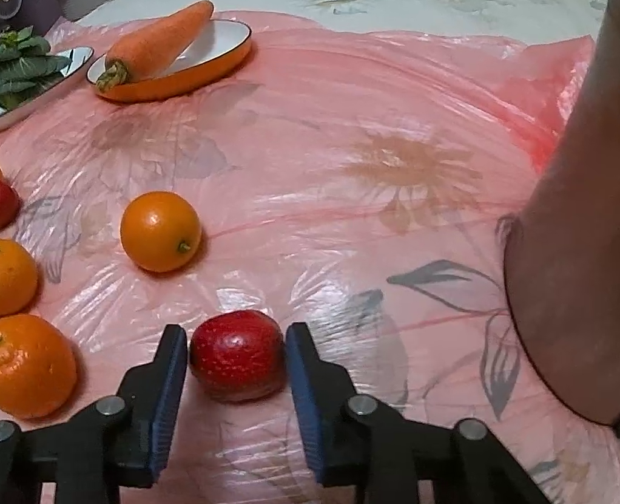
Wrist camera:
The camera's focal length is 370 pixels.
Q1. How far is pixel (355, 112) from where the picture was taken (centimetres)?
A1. 23.1 cm

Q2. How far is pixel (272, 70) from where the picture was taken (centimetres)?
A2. 28.1 cm

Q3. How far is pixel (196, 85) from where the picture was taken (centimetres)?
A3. 27.5 cm

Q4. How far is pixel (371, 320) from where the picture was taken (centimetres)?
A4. 14.3 cm

